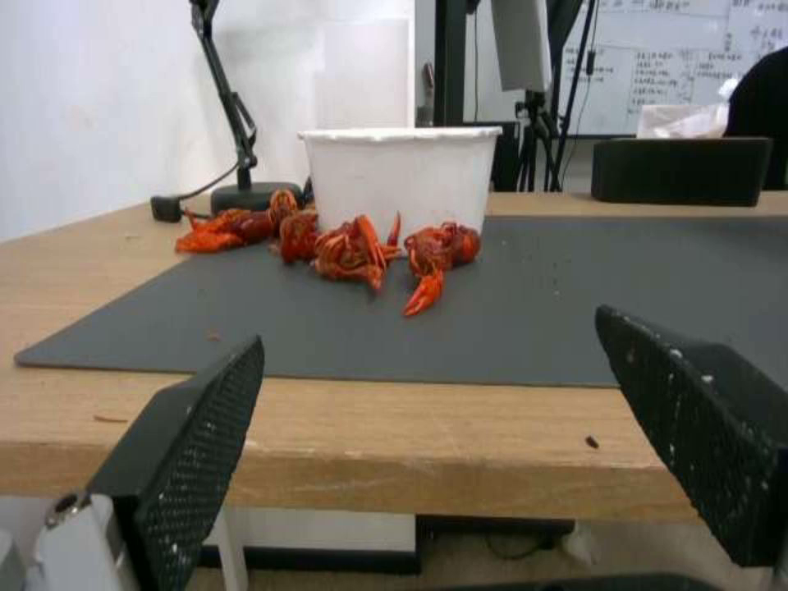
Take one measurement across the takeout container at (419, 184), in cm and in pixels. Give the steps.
Actual size ≈ 17.8 cm
Endpoints: (313, 186), (488, 184)
Size in pixels = √((488 − 313)² + (186 − 184)²) = 175 px
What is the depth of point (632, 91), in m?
2.384
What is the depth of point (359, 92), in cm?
71.5
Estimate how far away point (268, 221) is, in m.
0.467
